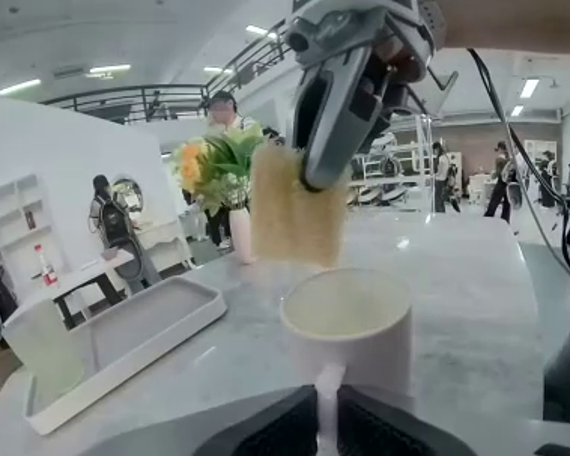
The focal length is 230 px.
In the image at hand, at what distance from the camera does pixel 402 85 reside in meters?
0.158

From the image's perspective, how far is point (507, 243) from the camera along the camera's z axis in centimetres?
34.7

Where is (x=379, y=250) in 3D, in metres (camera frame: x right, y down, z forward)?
(0.198, 0.043, 0.447)

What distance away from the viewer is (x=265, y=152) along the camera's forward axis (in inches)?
6.49

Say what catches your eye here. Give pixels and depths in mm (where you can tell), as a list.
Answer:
- cup (348,331)
- sponge (295,208): 172 mm

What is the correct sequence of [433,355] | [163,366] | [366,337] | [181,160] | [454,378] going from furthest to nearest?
[181,160], [163,366], [433,355], [454,378], [366,337]

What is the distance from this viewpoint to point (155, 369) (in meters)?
0.229

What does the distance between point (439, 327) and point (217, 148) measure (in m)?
0.471

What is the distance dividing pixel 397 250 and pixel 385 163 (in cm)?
317.2

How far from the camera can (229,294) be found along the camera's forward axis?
0.395 m

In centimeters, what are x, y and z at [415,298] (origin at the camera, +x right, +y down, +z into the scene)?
(16.9, 8.8, 25.3)

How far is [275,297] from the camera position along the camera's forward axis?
1.128 ft

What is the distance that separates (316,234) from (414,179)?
10.916 feet

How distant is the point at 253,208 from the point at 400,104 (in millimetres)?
145

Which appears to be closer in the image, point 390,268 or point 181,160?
point 390,268

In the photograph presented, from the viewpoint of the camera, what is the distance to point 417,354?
6.52 inches

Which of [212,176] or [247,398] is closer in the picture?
[247,398]

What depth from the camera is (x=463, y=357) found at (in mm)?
143
